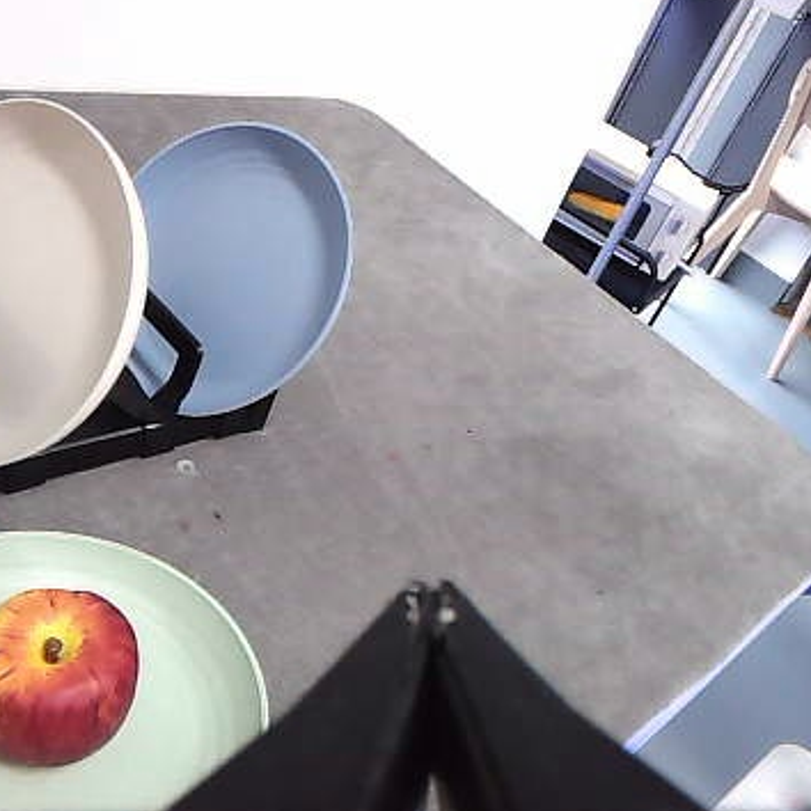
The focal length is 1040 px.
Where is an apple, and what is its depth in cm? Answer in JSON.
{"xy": [53, 658], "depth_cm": 43.7}
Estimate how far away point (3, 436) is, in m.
0.558
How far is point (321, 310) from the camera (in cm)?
64.4
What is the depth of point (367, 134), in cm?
121.6
